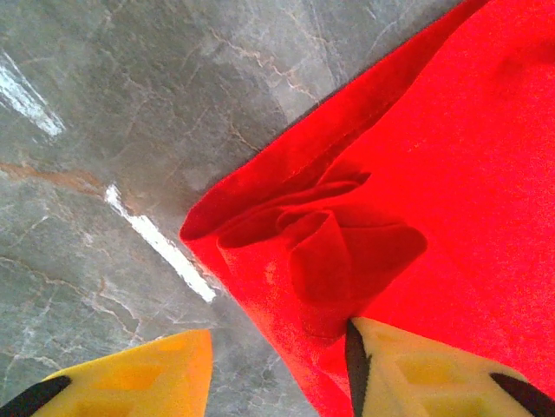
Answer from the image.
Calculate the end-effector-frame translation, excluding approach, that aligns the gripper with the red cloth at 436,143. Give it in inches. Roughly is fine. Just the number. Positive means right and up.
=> 2, 2
